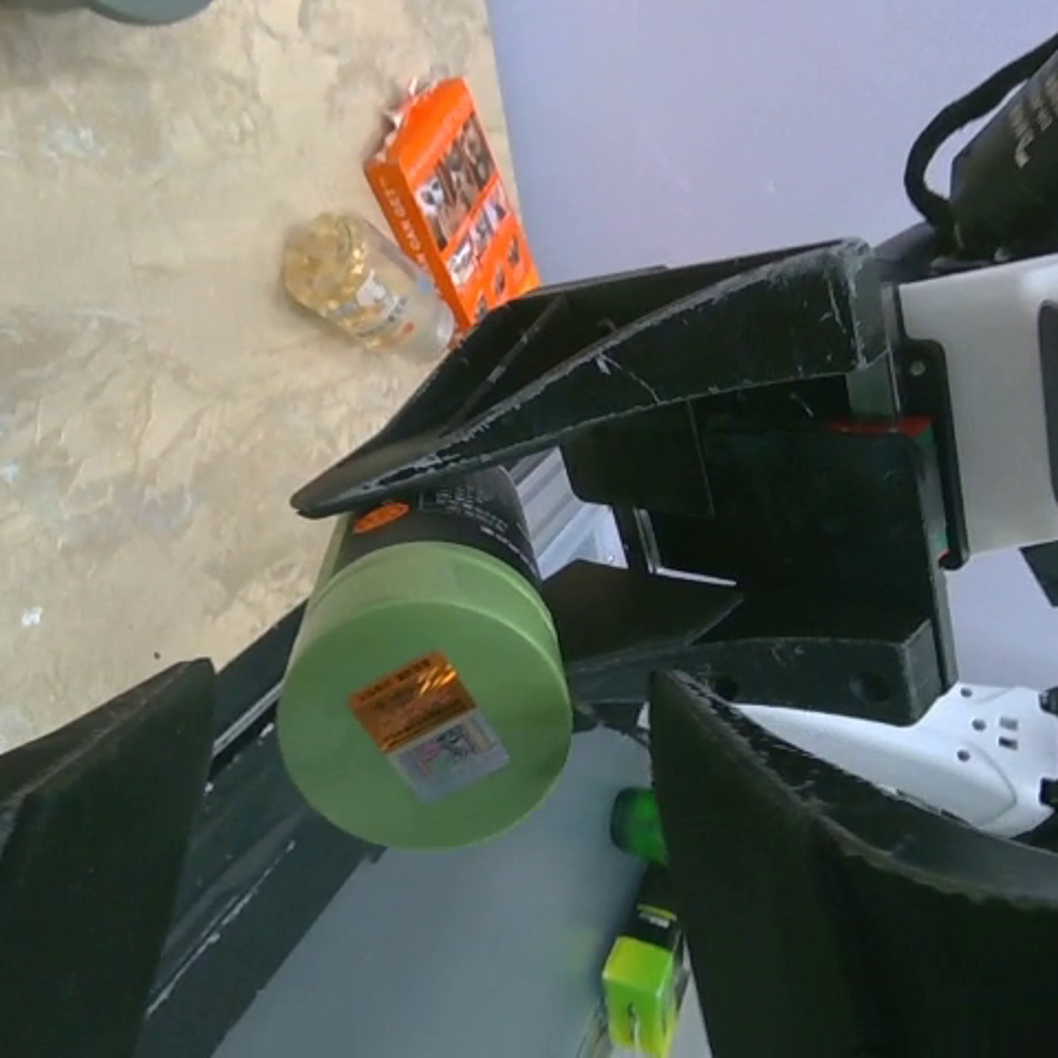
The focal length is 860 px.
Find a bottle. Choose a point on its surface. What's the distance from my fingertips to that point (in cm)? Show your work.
Where the fingertips would meet: at (427, 678), depth ~ 14.8 cm
Bottle: at (344, 270), depth ~ 40.4 cm
Forward = object depth - fingertip depth = 40.4 - 14.8 = 25.6 cm
Right of the fingertips ~ -5.3 cm
Down from the fingertips ~ -15.0 cm
Total distance = sqrt(forward**2 + right**2 + down**2) = sqrt(25.6**2 + (-5.3)**2 + (-15.0)**2) = 30.1 cm
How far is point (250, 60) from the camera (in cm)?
39.8
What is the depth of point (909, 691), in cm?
17.3
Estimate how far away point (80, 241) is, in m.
0.326
